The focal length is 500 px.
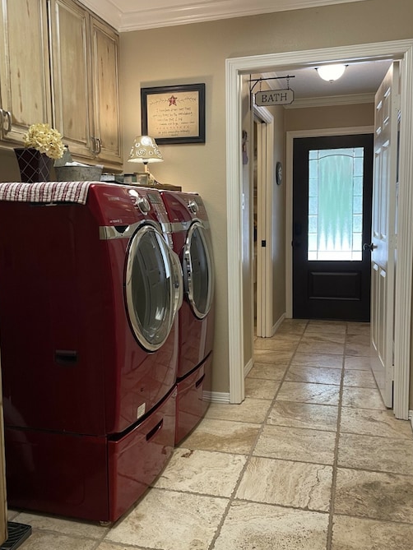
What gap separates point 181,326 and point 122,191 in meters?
0.88

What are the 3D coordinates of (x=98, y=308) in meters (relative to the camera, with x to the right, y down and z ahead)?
(-0.41, 0.13, 1.86)

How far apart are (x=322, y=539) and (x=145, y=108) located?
2609 millimetres

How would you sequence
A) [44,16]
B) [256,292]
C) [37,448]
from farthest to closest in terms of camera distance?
[256,292]
[44,16]
[37,448]

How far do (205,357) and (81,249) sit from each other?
1.40 m

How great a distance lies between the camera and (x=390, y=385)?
10.0 feet

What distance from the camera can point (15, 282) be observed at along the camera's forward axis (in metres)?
1.96

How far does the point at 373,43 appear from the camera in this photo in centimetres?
277

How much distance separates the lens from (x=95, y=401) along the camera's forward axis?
1909 mm

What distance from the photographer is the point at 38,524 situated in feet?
6.54

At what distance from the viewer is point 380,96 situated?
3.53 metres

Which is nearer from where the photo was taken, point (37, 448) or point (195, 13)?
point (37, 448)

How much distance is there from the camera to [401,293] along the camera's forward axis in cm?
289

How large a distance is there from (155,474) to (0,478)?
791 millimetres

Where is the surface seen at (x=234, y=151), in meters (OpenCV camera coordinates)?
(0.17, -0.77, 3.07)

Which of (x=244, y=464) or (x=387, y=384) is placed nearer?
(x=244, y=464)

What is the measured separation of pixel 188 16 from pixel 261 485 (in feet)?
8.80

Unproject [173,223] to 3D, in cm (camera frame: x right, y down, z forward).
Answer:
(-17, -26, 251)

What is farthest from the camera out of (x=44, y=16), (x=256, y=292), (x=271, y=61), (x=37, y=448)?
(x=256, y=292)

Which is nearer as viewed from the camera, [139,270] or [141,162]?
[139,270]

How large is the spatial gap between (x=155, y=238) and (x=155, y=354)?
512 mm

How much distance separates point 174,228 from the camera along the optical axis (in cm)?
252

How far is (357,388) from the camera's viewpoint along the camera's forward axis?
11.5 ft
